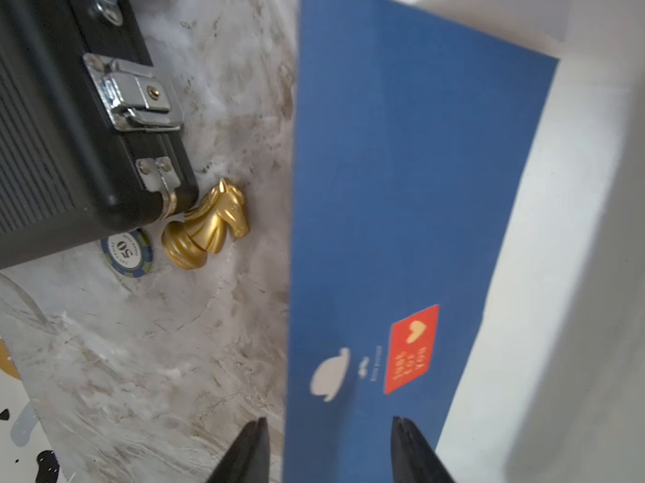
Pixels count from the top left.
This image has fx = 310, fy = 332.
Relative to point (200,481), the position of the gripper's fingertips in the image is higher.
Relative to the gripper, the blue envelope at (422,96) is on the right.
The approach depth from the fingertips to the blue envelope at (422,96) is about 2.9 cm.
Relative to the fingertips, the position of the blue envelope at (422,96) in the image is higher.
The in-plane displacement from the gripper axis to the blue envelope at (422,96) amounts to 2.4 cm right and 8.7 cm up.
